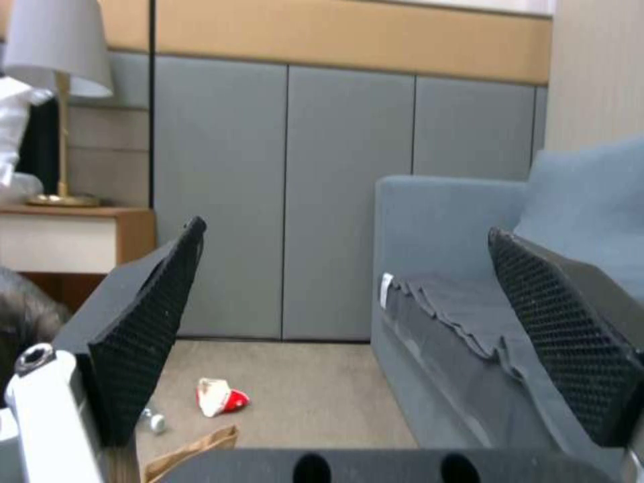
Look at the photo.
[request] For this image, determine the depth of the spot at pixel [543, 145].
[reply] Estimated at 1.42m.
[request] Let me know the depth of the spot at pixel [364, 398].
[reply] Somewhere near 1.03m.
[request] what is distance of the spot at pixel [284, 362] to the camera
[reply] I'd say 1.23m.
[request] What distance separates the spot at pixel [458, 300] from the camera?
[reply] Approximately 0.77m.
